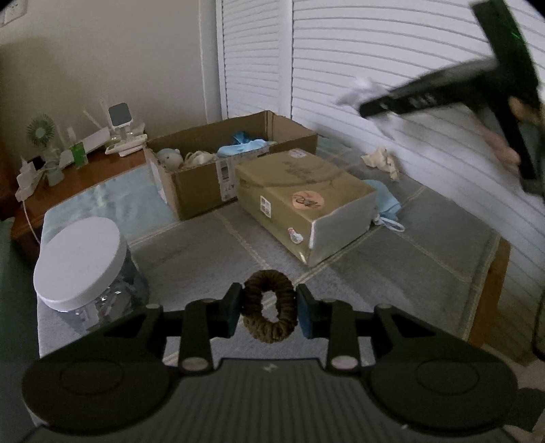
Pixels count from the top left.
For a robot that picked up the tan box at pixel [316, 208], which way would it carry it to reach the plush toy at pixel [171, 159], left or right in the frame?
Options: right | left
left
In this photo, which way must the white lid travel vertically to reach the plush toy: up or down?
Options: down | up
up
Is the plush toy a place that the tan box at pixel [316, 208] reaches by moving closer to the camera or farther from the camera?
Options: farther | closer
farther
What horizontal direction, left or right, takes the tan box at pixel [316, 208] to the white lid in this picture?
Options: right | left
left
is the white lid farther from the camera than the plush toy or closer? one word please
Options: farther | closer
closer
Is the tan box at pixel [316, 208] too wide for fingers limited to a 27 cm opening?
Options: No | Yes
No
